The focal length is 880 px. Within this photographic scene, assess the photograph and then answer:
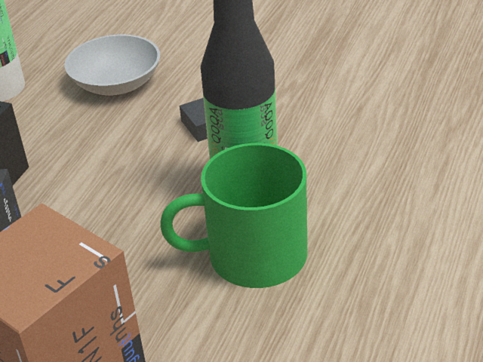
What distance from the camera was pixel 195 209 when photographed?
2.576ft

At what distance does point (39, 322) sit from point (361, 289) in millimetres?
323

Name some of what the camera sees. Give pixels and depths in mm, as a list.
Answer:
- bowl (112, 63): 972 mm

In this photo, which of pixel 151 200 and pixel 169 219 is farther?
pixel 151 200

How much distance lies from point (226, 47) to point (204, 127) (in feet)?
0.612

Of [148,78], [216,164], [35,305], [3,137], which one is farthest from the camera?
[148,78]

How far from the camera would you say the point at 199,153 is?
848mm

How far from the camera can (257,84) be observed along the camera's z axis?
0.691m

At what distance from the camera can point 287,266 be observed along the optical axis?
0.701 metres

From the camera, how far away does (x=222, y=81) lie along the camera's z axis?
0.688 m

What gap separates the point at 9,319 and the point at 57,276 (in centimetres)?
3.5

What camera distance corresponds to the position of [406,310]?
2.230ft

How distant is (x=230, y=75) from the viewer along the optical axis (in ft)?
2.243

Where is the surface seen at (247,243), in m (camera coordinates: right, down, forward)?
(0.005, 0.049, 0.675)

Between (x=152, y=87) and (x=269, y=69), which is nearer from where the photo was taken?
(x=269, y=69)

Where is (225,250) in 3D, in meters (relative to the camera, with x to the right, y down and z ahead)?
(-0.013, 0.055, 0.691)

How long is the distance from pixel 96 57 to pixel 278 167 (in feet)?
1.106

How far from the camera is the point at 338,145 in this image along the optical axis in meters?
0.844
